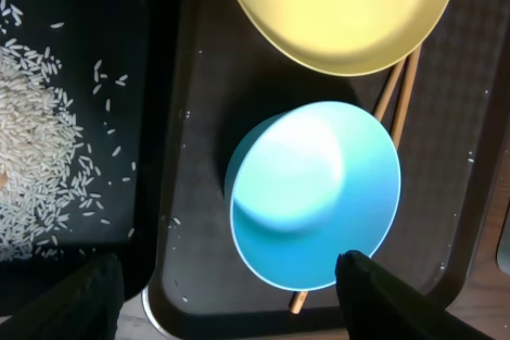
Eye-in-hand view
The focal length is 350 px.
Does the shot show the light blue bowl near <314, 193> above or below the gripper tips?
Above
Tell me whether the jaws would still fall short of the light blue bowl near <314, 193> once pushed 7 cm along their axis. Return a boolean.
True
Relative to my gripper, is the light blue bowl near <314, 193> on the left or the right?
Right
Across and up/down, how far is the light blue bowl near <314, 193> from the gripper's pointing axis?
6.5 cm right, then 7.7 cm down
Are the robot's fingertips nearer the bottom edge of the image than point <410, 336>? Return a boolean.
False
